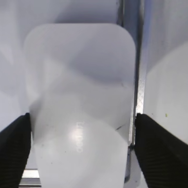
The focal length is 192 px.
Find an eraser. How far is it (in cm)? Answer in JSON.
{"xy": [79, 94], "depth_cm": 11.4}
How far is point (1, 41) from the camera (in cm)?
13.4
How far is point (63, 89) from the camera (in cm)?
11.4
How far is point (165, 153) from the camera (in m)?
0.083
